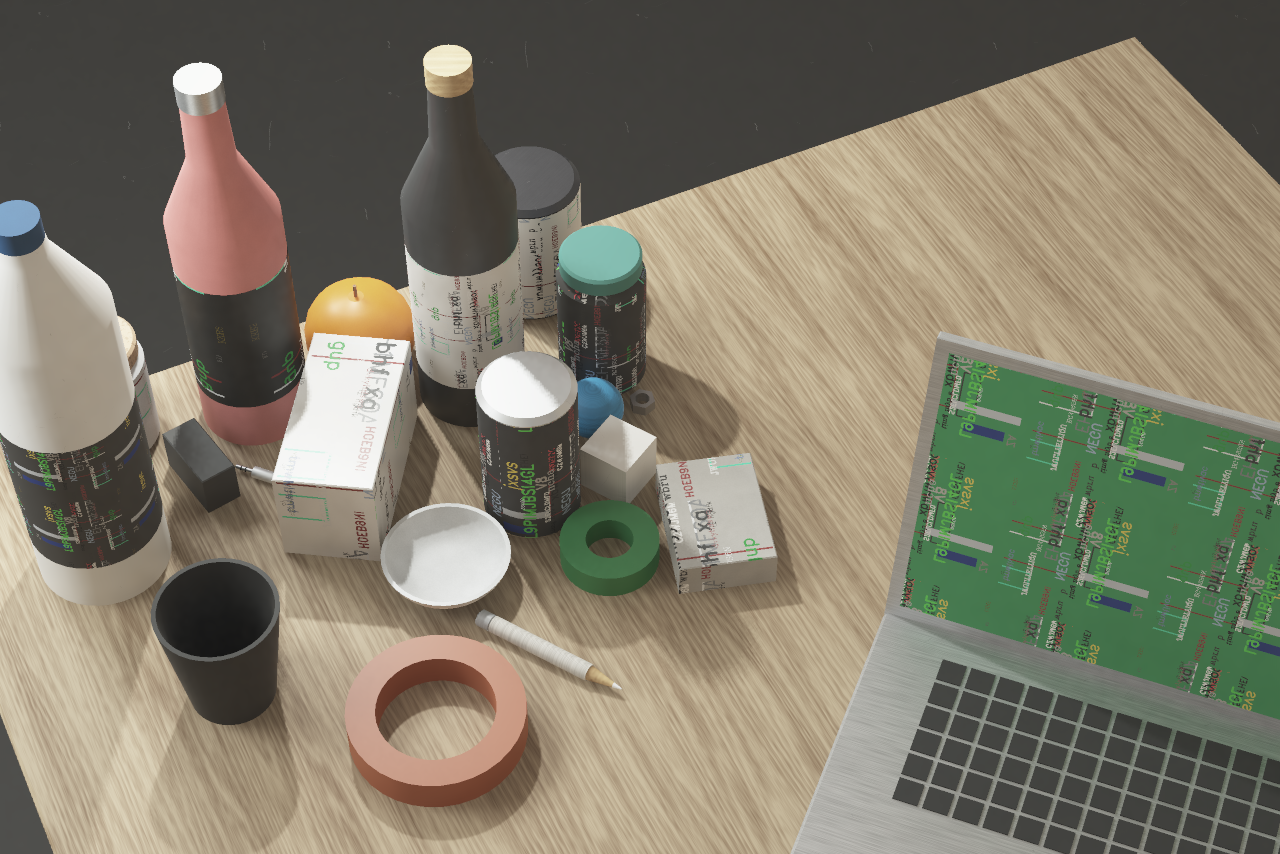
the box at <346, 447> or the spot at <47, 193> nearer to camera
The box at <346, 447>.
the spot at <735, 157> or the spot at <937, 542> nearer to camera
The spot at <937, 542>.
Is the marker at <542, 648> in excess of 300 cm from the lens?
No.
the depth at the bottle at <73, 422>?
143 cm.
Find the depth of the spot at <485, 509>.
161 cm.
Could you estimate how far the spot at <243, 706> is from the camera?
148 cm.
